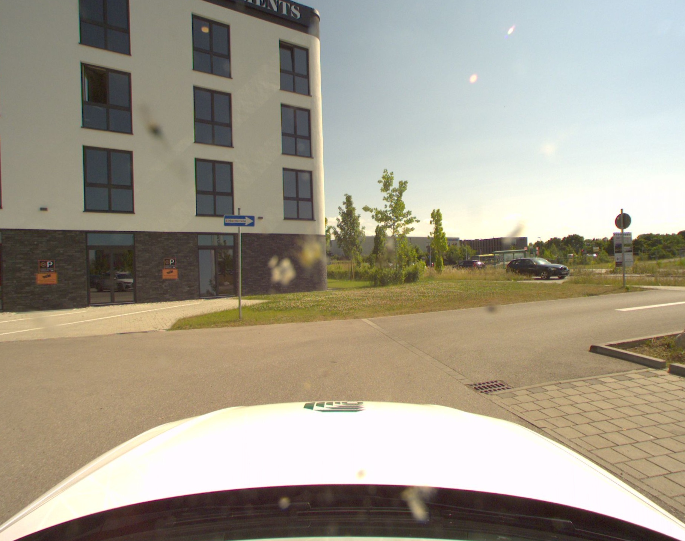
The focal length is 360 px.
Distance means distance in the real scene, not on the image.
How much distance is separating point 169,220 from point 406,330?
11.7 m

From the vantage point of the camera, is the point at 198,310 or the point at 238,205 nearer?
the point at 198,310

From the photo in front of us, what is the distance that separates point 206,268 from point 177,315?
5788 millimetres

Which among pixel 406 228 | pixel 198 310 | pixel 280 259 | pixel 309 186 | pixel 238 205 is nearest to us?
pixel 198 310

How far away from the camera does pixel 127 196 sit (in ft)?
47.5

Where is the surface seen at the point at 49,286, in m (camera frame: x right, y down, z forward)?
(-10.66, 0.56, 12.81)

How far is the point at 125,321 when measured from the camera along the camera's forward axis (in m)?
9.77

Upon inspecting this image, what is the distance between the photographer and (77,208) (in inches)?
524

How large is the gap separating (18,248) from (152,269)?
14.2 ft

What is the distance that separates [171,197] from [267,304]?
649cm

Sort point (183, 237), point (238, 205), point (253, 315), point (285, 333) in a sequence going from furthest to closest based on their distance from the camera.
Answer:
point (238, 205), point (183, 237), point (253, 315), point (285, 333)

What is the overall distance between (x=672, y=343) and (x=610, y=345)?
114 centimetres

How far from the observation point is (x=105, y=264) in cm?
1404

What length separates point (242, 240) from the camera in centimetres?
1662

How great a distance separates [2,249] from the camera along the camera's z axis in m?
12.1

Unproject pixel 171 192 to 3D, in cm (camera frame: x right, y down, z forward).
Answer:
(-725, -326, 1500)

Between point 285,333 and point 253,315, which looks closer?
point 285,333

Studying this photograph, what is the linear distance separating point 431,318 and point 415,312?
1139 millimetres

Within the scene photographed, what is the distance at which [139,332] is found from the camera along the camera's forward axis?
8.11 meters

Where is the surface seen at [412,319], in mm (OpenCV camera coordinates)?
(1740, 1208, 9303)

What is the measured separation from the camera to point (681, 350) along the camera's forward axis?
214 inches

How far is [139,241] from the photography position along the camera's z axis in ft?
47.2

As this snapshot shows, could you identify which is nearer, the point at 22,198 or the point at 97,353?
the point at 97,353
